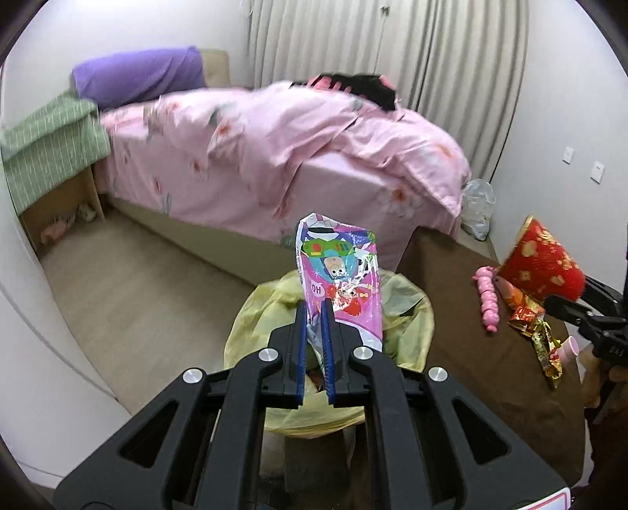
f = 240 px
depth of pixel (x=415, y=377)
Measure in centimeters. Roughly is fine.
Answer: 7 centimetres
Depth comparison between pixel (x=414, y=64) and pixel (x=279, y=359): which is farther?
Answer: pixel (x=414, y=64)
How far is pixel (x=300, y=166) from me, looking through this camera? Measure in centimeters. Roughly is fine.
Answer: 55 centimetres
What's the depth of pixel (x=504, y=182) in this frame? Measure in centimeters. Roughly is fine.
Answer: 147 centimetres
